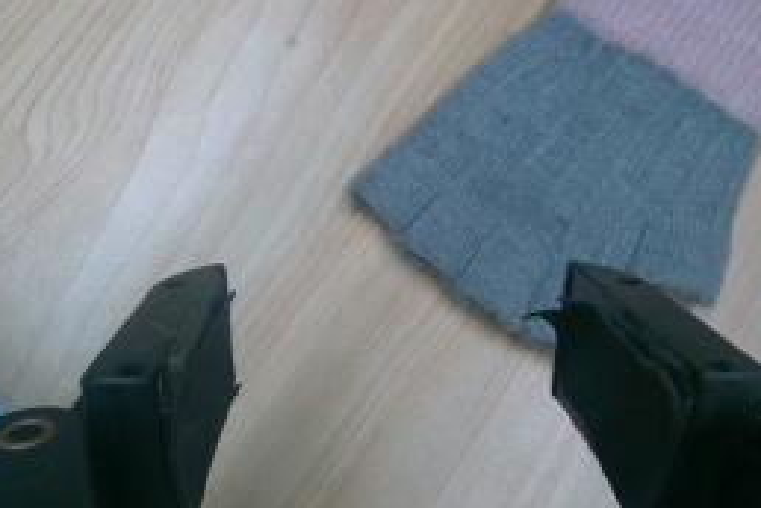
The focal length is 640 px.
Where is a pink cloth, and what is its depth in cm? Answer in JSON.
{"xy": [715, 22], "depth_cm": 23.9}
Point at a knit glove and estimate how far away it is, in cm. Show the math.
Location: (576, 155)
Edges: (517, 35), (728, 246)
Apparent size = √((728 − 517)² + (246 − 35)²) = 298 px
Actual size ≈ 10.3 cm
Depth = focal length × actual size ÷ apparent size = 640 × 10.3 ÷ 298 = 22.1 cm
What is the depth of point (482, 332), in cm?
20.1
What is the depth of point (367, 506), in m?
0.18
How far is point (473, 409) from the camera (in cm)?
19.4
